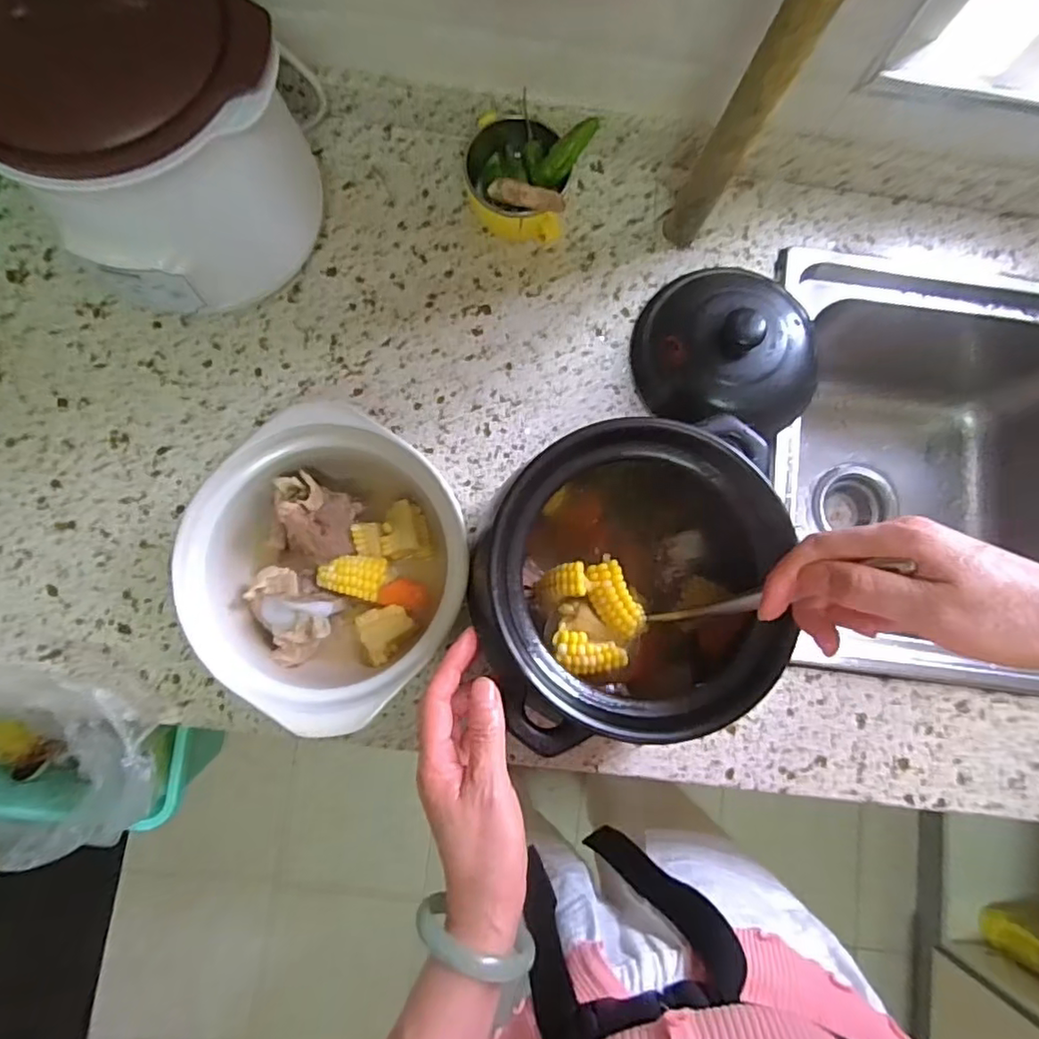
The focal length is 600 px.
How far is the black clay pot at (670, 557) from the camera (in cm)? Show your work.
Opposite edges: (630, 416), (630, 744)
True span ~ 24.3 cm
Span in the image = 744 - 416 = 328 px
Depth = focal length * true span / span in the image = 600 * 24.3 / 328 = 44.5 cm
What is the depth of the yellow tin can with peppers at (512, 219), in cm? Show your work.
Opposite edges: (513, 115), (513, 243)
True span ~ 11.8 cm
Span in the image = 243 - 115 = 128 px
Depth = focal length * true span / span in the image = 600 * 11.8 / 128 = 55.3 cm
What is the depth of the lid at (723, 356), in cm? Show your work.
Opposite edges: (628, 355), (816, 355)
True span ~ 16.9 cm
Span in the image = 816 - 628 = 188 px
Depth = focal length * true span / span in the image = 600 * 16.9 / 188 = 53.9 cm
